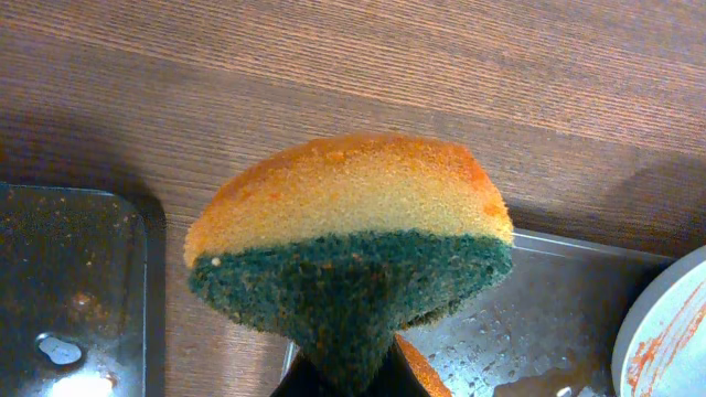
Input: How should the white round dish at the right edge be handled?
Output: It should be held gently by its clean outer rim, avoiding contact with the orange residue inside.
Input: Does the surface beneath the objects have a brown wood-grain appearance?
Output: Yes, the surface has a brown wood-grain appearance.
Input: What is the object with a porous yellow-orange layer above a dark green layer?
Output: It is a scrubbing sponge.
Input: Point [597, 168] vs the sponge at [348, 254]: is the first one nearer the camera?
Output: no
